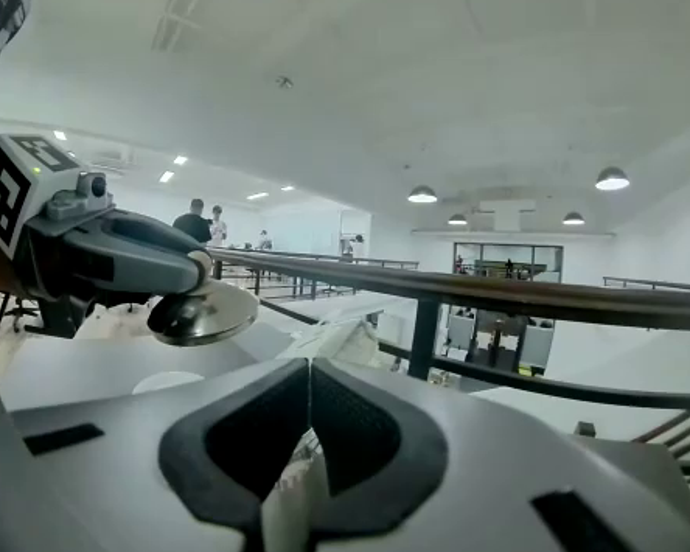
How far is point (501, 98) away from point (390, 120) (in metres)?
1.727

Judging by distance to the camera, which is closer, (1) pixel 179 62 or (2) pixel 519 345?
(1) pixel 179 62

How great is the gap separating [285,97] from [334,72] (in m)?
0.795

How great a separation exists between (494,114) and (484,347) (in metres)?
6.387

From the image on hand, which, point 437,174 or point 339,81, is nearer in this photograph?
point 339,81

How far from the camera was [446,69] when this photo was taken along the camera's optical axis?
7.416 feet

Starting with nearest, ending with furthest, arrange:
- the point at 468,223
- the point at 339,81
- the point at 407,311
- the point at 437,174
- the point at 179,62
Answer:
the point at 179,62 → the point at 339,81 → the point at 437,174 → the point at 468,223 → the point at 407,311

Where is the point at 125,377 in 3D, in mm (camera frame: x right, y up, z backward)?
(-468, -241, -371)

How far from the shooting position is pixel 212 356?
22.34 inches

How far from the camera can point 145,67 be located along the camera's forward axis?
143.9cm

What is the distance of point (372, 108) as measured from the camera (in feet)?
10.101

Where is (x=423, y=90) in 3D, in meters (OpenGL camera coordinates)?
(1.185, 2.535, -2.670)

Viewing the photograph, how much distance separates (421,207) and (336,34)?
16.828 ft

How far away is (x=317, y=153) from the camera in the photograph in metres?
3.624

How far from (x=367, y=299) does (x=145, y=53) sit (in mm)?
5773

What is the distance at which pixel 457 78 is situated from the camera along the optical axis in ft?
7.797

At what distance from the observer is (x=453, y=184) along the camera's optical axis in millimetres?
5262

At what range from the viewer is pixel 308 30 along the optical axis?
175.7 centimetres

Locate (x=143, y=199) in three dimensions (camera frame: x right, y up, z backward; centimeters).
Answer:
(-505.5, 182.5, -444.7)

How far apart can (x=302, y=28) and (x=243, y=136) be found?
63.10 inches

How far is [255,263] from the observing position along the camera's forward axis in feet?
3.667

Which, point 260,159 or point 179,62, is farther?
point 260,159

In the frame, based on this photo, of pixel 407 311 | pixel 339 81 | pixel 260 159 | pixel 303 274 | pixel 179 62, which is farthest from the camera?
pixel 407 311
